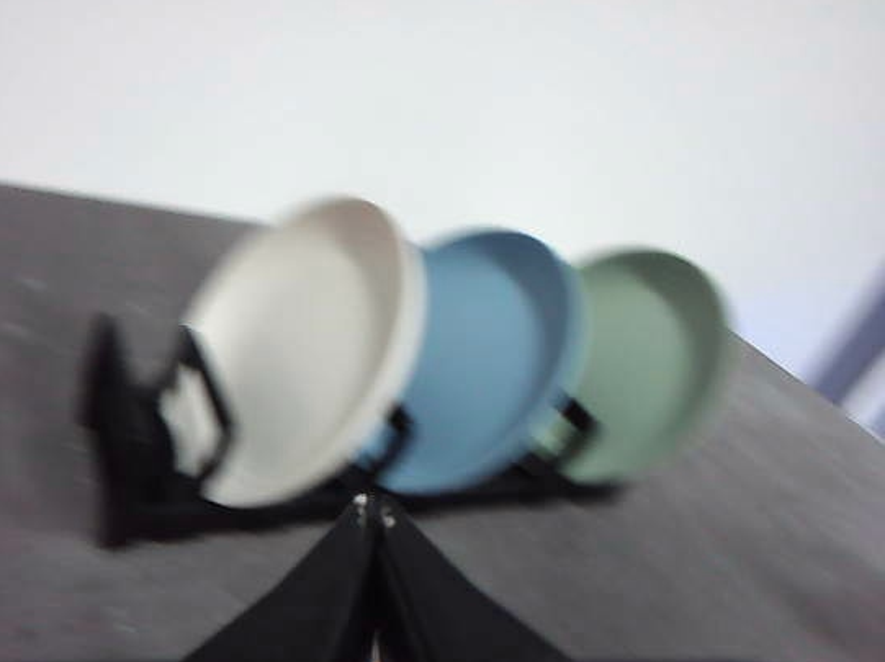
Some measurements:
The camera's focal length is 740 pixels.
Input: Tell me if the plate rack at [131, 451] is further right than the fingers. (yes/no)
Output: No.
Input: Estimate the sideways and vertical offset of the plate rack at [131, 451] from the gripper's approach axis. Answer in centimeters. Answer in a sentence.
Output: In the gripper frame, pointing the fingers straight at the plate rack at [131, 451] calls for a shift of 12 cm left and 10 cm down.
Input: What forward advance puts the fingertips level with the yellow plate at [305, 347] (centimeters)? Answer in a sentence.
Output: To be level with the yellow plate at [305, 347], the gripper must still advance 33 cm.
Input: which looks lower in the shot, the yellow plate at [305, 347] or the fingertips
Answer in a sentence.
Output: The fingertips are lower in the shot.
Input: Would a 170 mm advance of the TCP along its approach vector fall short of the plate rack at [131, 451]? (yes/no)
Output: Yes.
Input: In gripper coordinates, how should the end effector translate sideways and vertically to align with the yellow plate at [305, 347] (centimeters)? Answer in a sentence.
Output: The alignment correction needed for the yellow plate at [305, 347] in the end effector's frame is 4 cm left and 8 cm down.
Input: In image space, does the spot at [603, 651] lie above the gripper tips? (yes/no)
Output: No.
